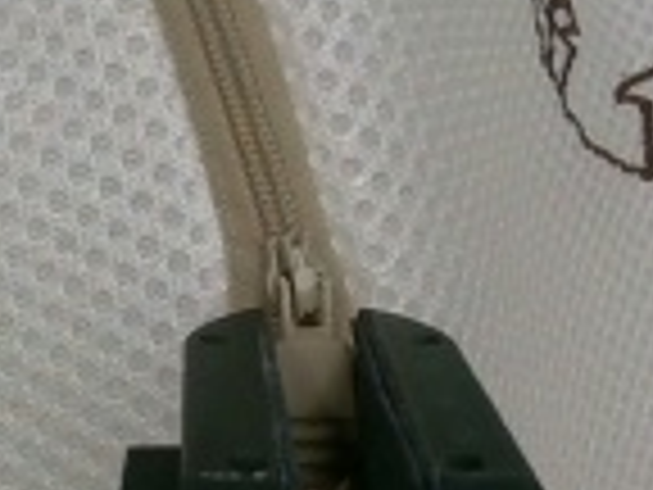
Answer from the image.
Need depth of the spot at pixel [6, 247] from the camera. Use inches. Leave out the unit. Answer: 3.9
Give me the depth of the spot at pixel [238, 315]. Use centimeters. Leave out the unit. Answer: 9.7
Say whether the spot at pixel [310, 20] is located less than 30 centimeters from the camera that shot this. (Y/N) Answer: Y
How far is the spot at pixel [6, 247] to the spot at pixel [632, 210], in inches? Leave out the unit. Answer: 4.8
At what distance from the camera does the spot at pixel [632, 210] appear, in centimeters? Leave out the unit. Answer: 18.3
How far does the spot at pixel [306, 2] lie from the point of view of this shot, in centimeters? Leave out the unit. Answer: 10.5
